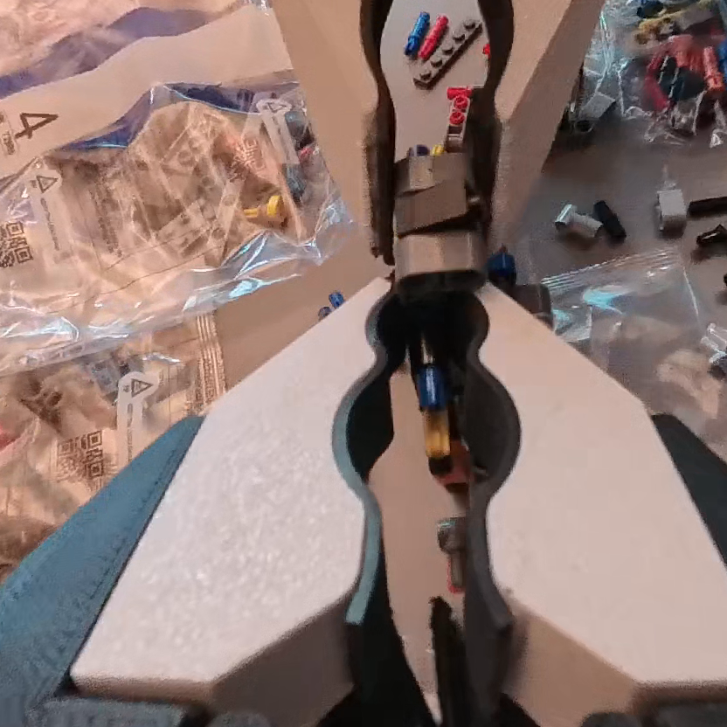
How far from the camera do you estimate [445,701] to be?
0.610 ft

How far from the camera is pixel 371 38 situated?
121 mm

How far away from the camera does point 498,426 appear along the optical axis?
9.7cm

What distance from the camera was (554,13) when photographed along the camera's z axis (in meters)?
0.114

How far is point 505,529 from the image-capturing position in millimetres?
77

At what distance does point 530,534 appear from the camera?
3.00 inches

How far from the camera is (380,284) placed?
12.5cm

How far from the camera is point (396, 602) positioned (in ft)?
0.685

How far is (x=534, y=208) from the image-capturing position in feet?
0.835
